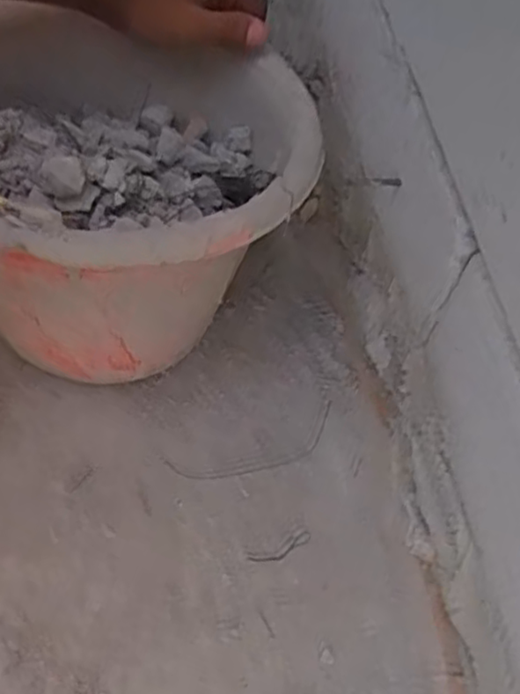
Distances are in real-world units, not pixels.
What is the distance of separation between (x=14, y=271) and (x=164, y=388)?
7.52 inches

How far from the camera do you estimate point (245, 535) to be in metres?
0.509

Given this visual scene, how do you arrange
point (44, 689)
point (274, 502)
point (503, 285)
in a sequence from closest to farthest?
1. point (503, 285)
2. point (44, 689)
3. point (274, 502)

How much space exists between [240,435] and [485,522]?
22.6 centimetres

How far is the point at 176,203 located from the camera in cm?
46.8

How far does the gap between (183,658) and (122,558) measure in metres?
0.082

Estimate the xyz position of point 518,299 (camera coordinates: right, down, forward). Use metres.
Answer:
(0.119, -0.021, 0.340)

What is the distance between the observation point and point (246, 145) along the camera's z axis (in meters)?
0.537

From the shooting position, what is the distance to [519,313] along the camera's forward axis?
1.108 feet

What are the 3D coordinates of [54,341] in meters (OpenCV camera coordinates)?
(-0.150, -0.004, 0.495)

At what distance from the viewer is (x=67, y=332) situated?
18.99 inches

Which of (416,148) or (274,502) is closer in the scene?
(416,148)

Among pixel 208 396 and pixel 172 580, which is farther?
pixel 208 396

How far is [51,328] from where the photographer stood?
1.572 ft

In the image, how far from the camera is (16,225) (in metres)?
0.370

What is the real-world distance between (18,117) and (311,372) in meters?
0.301

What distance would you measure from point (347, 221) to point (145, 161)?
0.188 metres

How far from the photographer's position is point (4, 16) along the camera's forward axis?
539 millimetres

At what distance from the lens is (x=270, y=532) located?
51.3 centimetres

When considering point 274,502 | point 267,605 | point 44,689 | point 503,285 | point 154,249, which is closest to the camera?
point 503,285

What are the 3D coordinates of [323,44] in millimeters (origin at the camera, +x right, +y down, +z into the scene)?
(53, -264, 638)

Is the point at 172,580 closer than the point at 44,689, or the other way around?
the point at 44,689
